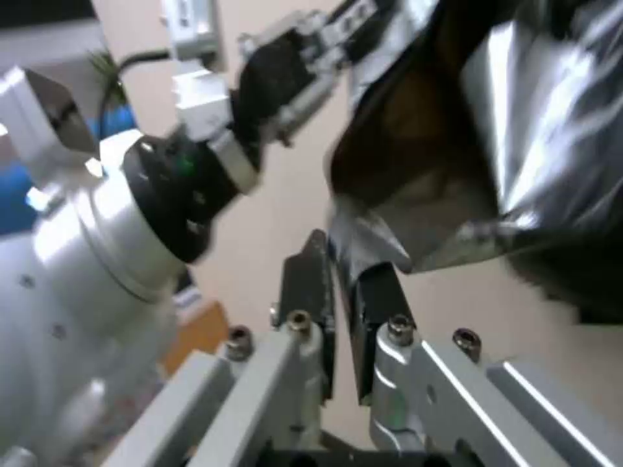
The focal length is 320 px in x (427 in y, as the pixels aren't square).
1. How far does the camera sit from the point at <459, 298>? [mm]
464 mm
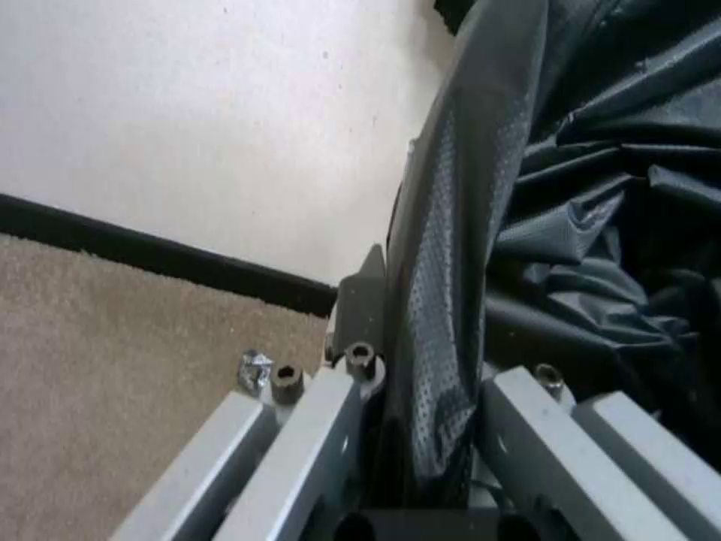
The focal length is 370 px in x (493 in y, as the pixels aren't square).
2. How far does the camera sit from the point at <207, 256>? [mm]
575 mm
